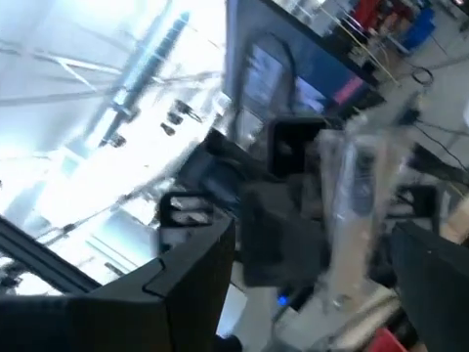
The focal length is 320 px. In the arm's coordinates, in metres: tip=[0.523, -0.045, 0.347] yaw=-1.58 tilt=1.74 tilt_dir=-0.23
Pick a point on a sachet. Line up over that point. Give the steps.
Sachet: pixel (357, 191)
Where the gripper would land: (334, 247)
Gap right in the picture ≈ 0.020 m
Gap up in the picture ≈ -0.006 m, after correcting for the viewing angle (in raw pixels, the point is above the landing spot)
Picture right, in the arm's axes = (cos(yaw), sin(yaw)) = (cos(-1.58), sin(-1.58)) = (-0.009, -1.000)
Picture up, in the arm's axes = (-sin(yaw), cos(yaw)) = (1.000, -0.009)
Move = gap right × picture right + gap up × picture up = 0.020 × (-0.009, -1.000) + (-0.006) × (1.000, -0.009) = (-0.006, -0.020) m
Goal = tip + move = (0.523, -0.045) + (-0.006, -0.020) = (0.517, -0.065) m
Distance to move = √((-0.006)² + (-0.020)²) = 0.021 m
Lined up to begin with (within 0.02 m)? 0.021 ≥ 0.02, so no
